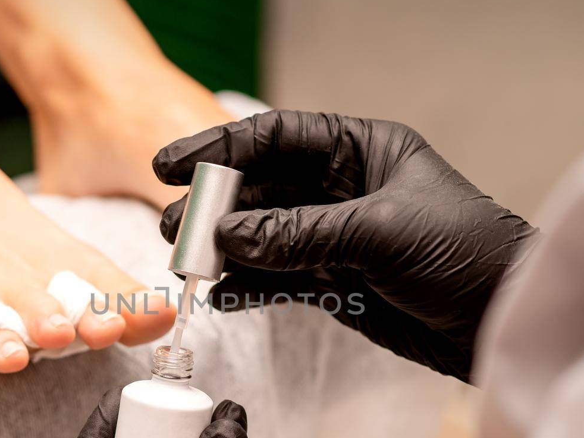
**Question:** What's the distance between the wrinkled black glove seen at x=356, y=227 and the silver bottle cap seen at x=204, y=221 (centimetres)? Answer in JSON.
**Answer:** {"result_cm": 4.6}

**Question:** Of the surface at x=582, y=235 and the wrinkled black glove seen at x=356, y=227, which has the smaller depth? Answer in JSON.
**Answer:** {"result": "surface at x=582, y=235"}

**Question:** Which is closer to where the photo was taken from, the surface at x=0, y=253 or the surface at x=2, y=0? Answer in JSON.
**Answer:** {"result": "surface at x=0, y=253"}

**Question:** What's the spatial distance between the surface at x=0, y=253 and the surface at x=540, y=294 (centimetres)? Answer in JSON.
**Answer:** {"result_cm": 22.7}

